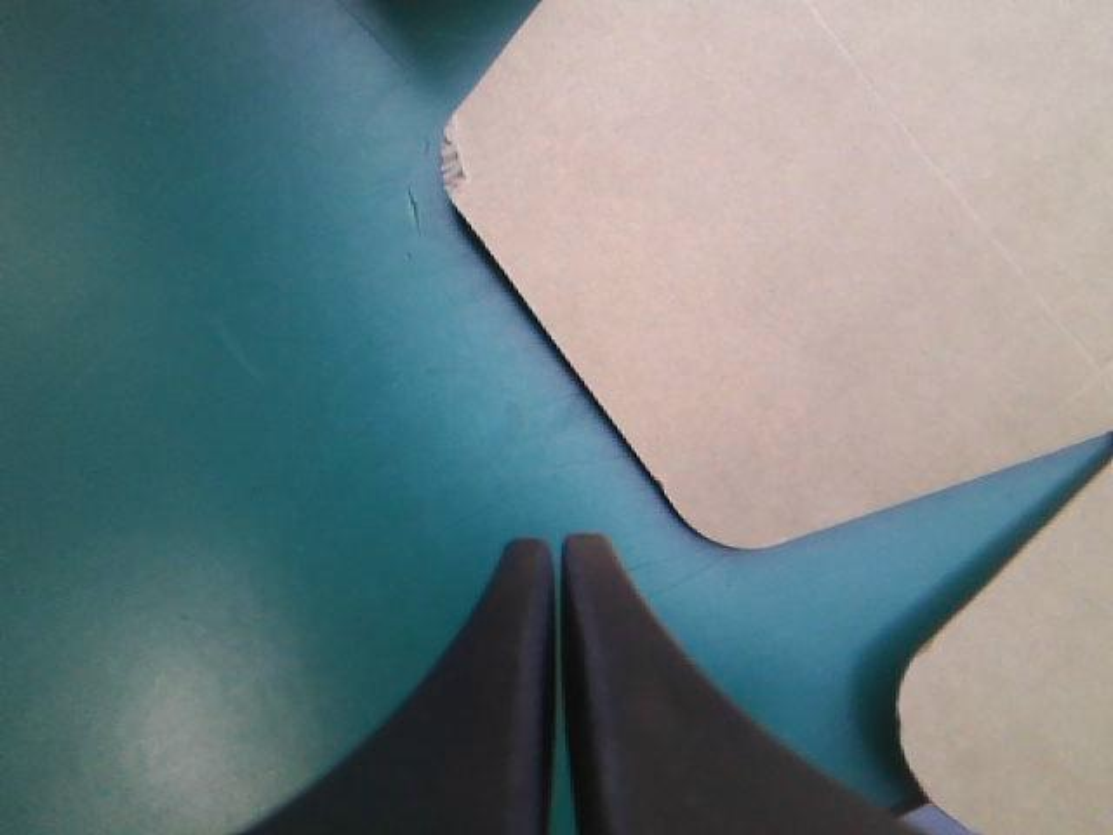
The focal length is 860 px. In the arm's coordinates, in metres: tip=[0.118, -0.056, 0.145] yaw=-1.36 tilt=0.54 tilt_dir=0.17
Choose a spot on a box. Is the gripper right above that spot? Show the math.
Box: pixel (783, 263)
Going straight down, the gripper lands at: (550, 573)
Error right in the picture ≈ 0.058 m
Error up in the picture ≈ 0.071 m
Picture right, in the arm's axes = (cos(yaw), sin(yaw)) = (cos(-1.36), sin(-1.36)) = (0.209, -0.978)
Picture up, in the arm's axes = (-sin(yaw), cos(yaw)) = (0.978, 0.209)
Move = error right × picture right + error up × picture up = 0.058 × (0.209, -0.978) + 0.071 × (0.978, 0.209) = (0.082, -0.042) m
Target = tip + move = (0.118, -0.056) + (0.082, -0.042) = (0.200, -0.098) m
Length of the move = √(0.082² + (-0.042)²) = 0.092 m
Lined up (within 0.02 m)? 0.092 ≥ 0.02, so no
